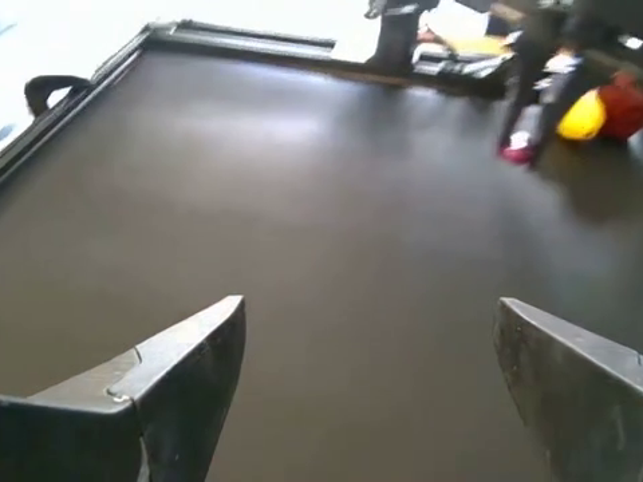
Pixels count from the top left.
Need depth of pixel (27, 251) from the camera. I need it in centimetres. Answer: 39.7 cm from the camera.
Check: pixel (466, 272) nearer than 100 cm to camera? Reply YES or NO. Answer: YES
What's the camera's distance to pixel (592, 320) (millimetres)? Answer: Pixel (592, 320) sits about 360 mm away.
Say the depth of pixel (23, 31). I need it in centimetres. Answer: The camera is 259.7 cm from pixel (23, 31).
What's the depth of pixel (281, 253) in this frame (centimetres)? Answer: 40.0 cm.
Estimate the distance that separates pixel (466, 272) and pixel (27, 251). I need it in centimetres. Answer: Straight line: 40.0 cm.
